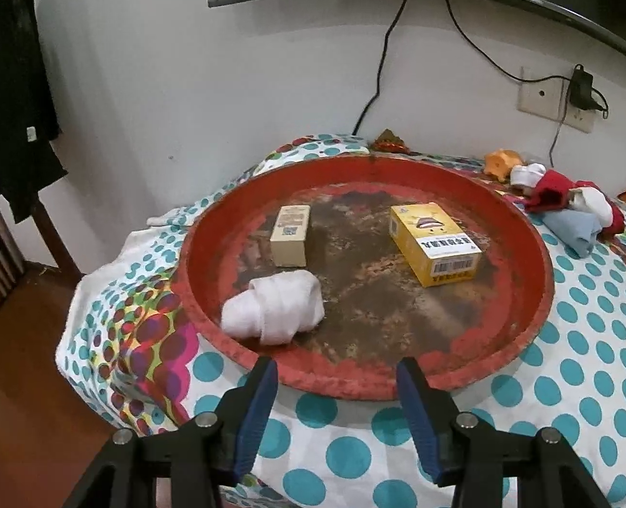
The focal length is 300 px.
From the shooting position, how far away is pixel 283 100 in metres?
0.51

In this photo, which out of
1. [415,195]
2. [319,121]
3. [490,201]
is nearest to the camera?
[490,201]

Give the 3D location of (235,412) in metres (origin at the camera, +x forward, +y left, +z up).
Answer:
(0.079, 0.025, -0.048)

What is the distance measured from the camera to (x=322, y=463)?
0.425 ft

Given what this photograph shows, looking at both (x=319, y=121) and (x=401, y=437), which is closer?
(x=401, y=437)

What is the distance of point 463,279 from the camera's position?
226 mm

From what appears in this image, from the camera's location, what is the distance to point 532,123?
384 mm

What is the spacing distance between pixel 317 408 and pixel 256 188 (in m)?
0.26

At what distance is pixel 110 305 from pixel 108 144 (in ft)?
1.83

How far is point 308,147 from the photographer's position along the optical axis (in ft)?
1.50

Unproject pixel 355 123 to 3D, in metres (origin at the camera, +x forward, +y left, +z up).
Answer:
(0.504, -0.073, 0.241)

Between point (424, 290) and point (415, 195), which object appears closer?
point (424, 290)

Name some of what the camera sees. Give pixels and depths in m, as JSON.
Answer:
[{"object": "round red tray", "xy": [539, 249], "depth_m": 0.198}]

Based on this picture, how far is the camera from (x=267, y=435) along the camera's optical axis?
145 millimetres

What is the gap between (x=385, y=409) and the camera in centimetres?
15.1

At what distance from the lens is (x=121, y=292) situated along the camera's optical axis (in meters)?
0.41

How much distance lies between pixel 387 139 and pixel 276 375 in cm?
48.0

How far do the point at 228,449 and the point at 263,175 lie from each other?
32.2 cm
